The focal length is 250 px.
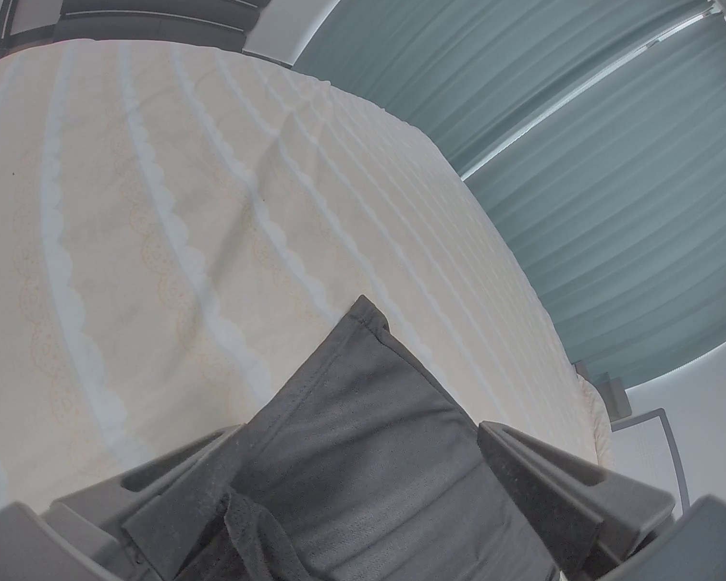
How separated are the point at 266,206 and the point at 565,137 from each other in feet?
4.979

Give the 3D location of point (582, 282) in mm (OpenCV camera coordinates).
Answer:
(1257, -65, 1151)

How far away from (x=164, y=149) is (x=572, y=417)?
1140mm

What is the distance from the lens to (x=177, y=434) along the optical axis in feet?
0.305

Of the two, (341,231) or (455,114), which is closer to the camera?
(341,231)

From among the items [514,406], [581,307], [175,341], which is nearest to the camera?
[175,341]

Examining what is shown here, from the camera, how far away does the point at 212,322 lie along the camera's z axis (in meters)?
0.134

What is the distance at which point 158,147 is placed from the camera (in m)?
0.156

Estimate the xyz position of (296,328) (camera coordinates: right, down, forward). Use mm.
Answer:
(-47, 27, 170)

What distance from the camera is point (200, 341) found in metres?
0.123

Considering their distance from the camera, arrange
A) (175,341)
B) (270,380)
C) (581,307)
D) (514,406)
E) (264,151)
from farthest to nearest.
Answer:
1. (581,307)
2. (514,406)
3. (264,151)
4. (270,380)
5. (175,341)

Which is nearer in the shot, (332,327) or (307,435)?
(307,435)

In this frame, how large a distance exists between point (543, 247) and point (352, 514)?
1.548m

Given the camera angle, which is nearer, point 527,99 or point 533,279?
point 527,99

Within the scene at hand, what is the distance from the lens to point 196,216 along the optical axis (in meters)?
0.156

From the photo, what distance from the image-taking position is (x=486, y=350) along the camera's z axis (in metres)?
0.359

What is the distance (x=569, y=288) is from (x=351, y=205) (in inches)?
59.85

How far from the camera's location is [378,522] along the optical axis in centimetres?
12.5

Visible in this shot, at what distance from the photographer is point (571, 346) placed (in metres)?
1.308

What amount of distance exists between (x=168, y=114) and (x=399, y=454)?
0.369m

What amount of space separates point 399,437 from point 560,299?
5.194 ft

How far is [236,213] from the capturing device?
179 millimetres

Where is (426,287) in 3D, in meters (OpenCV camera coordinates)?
(0.083, -0.004, 0.321)
